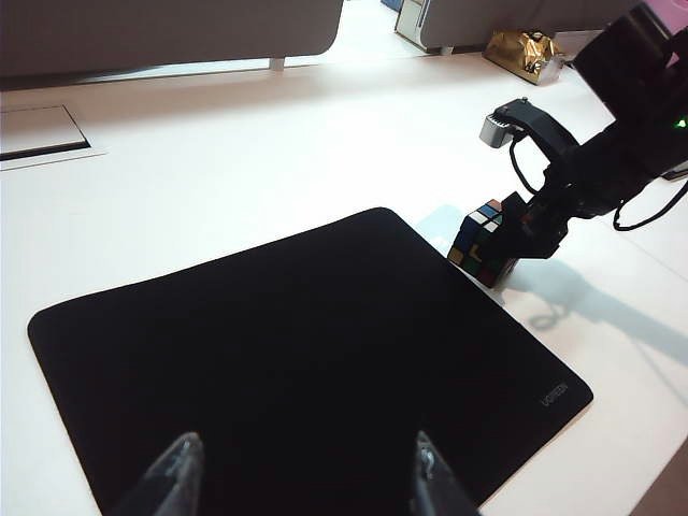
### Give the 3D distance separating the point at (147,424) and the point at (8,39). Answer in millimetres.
Roughly 461 mm

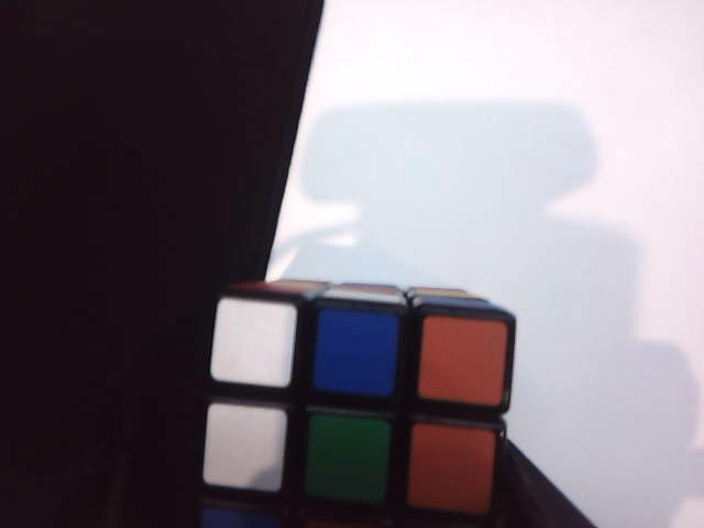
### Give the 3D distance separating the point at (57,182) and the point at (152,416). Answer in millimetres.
Roughly 76 mm

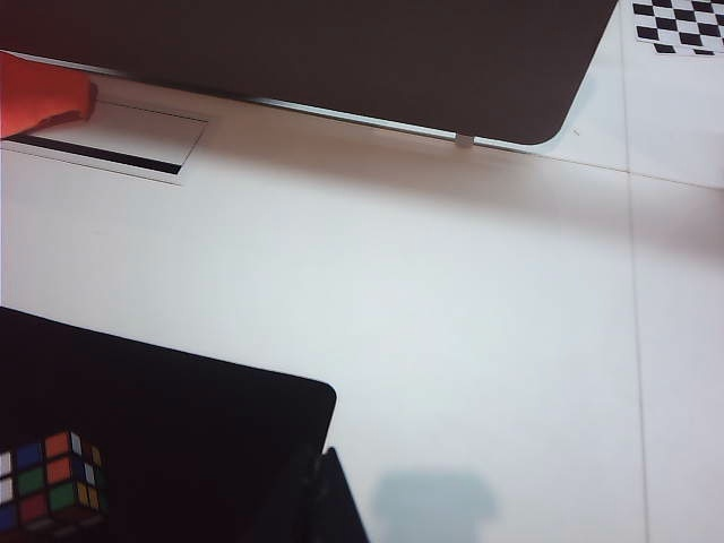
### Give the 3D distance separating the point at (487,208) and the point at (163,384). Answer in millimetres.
Roughly 383 mm

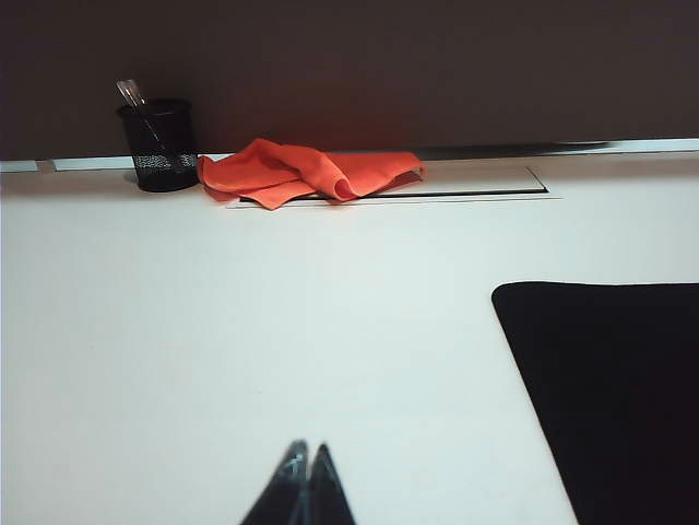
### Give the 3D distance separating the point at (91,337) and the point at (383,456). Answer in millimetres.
Roughly 250 mm

